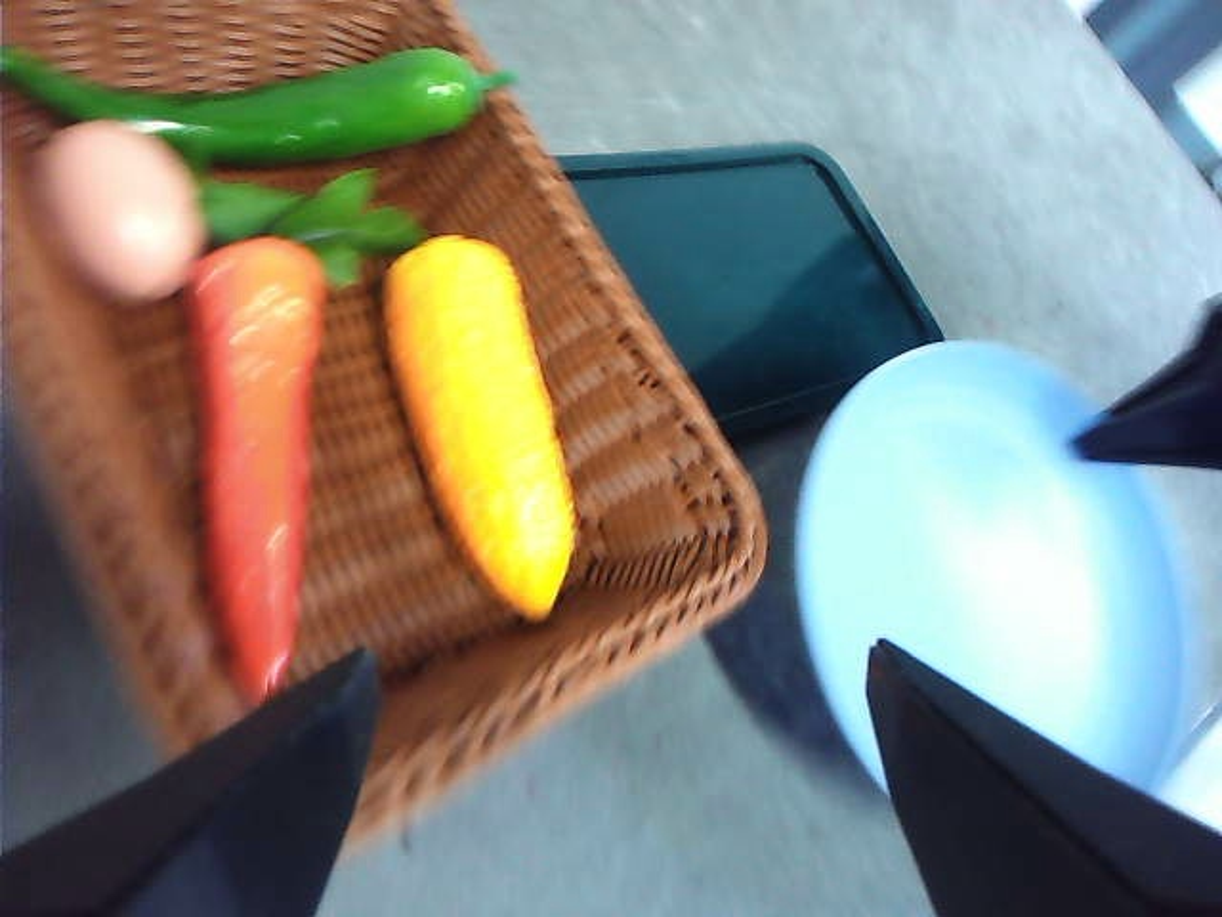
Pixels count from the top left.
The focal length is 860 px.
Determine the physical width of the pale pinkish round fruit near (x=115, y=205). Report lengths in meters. The width of the pale pinkish round fruit near (x=115, y=205) is 0.045 meters.
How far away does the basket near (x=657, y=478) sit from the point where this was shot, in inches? The basket near (x=657, y=478) appears at a camera distance of 12.7 inches.
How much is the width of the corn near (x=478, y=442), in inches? A grasp on the corn near (x=478, y=442) requires a jaw opening of about 1.9 inches.
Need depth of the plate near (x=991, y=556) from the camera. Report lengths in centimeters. The distance between the lens and the plate near (x=991, y=556) is 38.3 centimeters.
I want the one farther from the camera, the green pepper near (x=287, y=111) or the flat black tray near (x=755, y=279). Between the green pepper near (x=287, y=111) and the flat black tray near (x=755, y=279), the object deeper in the scene is the flat black tray.
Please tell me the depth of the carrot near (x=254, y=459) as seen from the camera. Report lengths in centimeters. In this image, the depth of the carrot near (x=254, y=459) is roughly 26.0 centimeters.
